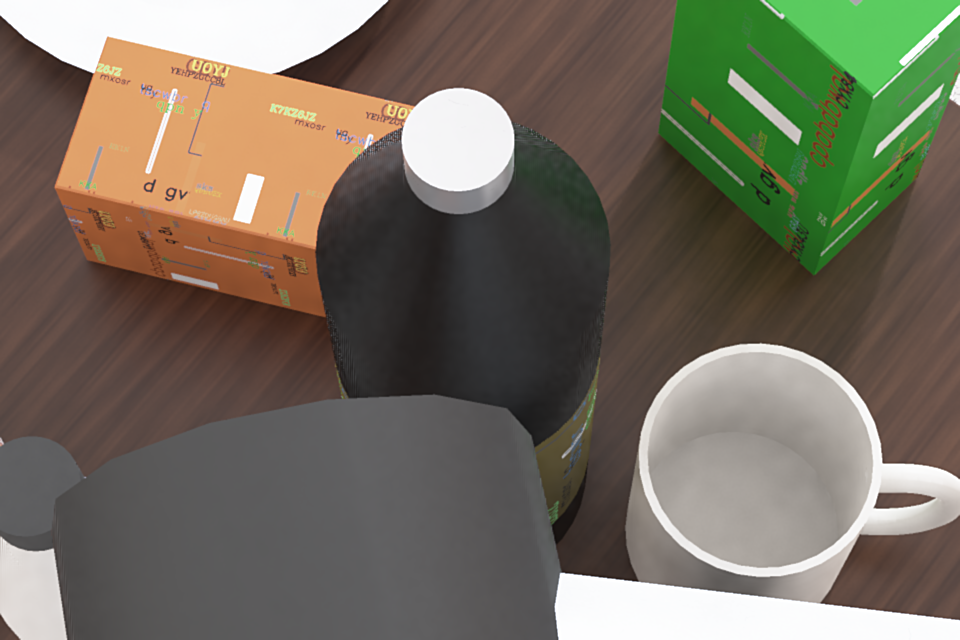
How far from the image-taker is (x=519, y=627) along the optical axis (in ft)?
1.62

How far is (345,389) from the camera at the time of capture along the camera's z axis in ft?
2.55

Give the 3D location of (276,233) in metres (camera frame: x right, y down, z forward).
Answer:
(-0.075, -0.032, 0.887)

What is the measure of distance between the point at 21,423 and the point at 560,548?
0.22 meters

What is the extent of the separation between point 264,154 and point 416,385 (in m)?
0.22

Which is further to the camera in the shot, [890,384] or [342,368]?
[890,384]

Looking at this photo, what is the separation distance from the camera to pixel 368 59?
3.264ft

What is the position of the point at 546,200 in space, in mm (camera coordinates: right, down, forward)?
(19, -34, 680)

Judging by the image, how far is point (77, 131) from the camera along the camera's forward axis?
2.960 feet

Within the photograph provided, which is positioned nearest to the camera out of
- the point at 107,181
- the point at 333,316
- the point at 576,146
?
the point at 333,316

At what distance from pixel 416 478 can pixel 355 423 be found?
0.66 inches

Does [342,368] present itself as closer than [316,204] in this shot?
Yes

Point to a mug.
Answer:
[765, 478]

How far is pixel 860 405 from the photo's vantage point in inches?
33.00

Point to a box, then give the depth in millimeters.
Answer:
[212,170], 896 millimeters

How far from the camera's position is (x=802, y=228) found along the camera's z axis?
0.93 m

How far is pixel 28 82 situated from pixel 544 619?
55.4 cm

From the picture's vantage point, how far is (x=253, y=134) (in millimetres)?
901

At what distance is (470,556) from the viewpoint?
491mm
